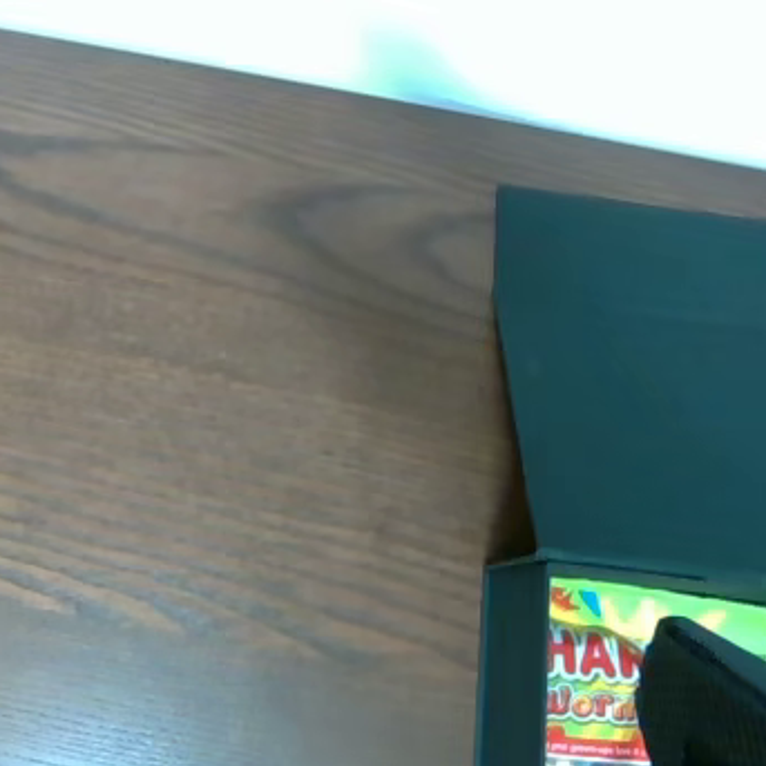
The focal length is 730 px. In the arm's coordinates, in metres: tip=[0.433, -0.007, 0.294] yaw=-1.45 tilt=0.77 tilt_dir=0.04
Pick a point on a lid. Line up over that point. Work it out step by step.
Lid: pixel (706, 472)
Spot straight below the gripper: (252, 633)
Error right in the picture ≈ 0.226 m
Error up in the picture ≈ 0.080 m
Picture right, in the arm's axes = (cos(yaw), sin(yaw)) = (cos(-1.45), sin(-1.45)) = (0.121, -0.993)
Picture up, in the arm's axes = (-sin(yaw), cos(yaw)) = (0.993, 0.121)
Move = error right × picture right + error up × picture up = 0.226 × (0.121, -0.993) + 0.080 × (0.993, 0.121) = (0.107, -0.215) m
New position = tip + move = (0.433, -0.007) + (0.107, -0.215) = (0.540, -0.222) m
Length of the move = √(0.107² + (-0.215)²) = 0.240 m
Lined up to begin with (within 0.02 m)? 0.240 ≥ 0.02, so no
